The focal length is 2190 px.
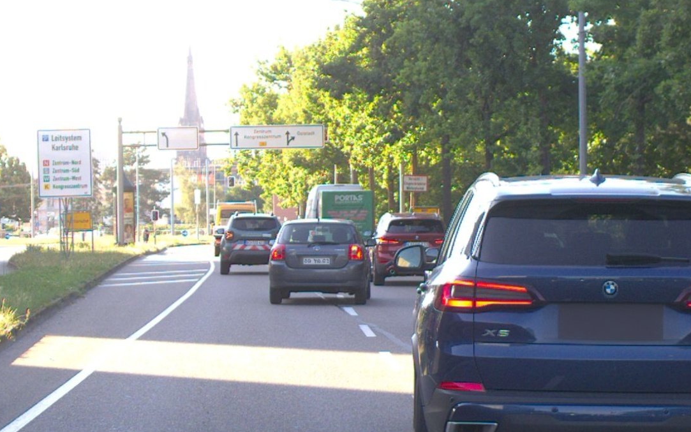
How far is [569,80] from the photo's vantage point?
51.8 metres

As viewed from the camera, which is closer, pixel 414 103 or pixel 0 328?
pixel 0 328

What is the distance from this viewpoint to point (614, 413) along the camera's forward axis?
1065 centimetres

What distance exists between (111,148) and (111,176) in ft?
2.64

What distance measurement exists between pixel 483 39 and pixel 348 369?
31.1 m

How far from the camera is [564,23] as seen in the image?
162 feet

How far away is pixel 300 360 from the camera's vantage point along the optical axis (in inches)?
910

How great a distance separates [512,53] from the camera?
170 feet

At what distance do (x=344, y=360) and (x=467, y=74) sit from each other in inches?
1491

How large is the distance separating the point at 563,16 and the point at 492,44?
70.2 inches

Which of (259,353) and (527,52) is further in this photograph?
(527,52)

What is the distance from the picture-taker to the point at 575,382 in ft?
34.9

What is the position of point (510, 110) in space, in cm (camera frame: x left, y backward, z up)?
(-462, -6159, 294)

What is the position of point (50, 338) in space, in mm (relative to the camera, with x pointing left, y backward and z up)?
(3637, -26874, -1506)

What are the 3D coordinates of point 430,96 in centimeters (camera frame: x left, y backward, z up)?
(-266, -6889, 372)

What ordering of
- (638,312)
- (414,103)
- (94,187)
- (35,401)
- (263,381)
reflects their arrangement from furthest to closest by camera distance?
(414,103), (94,187), (263,381), (35,401), (638,312)

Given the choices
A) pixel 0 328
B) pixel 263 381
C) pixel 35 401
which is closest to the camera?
pixel 35 401

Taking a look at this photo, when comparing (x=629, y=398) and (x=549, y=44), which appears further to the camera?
(x=549, y=44)

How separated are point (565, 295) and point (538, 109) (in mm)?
52502

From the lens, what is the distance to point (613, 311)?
10633 mm

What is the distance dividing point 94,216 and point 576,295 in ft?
214

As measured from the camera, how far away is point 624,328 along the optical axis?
10.7m

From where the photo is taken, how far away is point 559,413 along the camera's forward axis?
1066 centimetres
